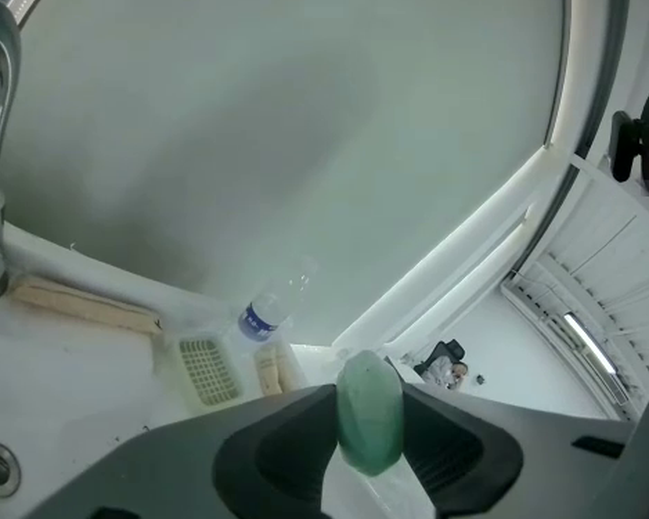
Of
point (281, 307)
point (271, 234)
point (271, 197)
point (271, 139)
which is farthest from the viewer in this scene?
point (271, 234)

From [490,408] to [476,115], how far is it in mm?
920

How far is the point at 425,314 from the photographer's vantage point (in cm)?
184.7

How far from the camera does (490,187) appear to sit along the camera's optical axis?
0.93 m

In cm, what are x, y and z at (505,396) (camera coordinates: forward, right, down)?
(214.9, 286.9, 220.5)

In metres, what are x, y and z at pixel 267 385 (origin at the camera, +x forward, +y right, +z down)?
(0.328, -0.106, 0.214)

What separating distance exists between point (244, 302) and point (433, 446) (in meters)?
0.72

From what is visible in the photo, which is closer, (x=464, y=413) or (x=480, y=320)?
(x=464, y=413)

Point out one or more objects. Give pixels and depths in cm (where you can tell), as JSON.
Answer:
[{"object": "water bottle", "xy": [264, 319]}, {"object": "dish", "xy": [211, 370], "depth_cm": 27.7}, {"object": "soap", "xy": [368, 411], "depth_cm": 7.5}]

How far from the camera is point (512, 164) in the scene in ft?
2.85

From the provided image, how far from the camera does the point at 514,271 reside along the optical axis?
2460 mm

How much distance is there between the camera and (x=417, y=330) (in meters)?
1.87

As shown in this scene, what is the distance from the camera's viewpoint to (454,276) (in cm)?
103.4

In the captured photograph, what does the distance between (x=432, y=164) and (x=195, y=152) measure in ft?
2.28

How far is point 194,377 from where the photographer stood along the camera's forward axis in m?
0.25

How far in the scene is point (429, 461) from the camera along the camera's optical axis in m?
0.05

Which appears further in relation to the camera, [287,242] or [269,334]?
[287,242]

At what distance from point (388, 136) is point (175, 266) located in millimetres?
649
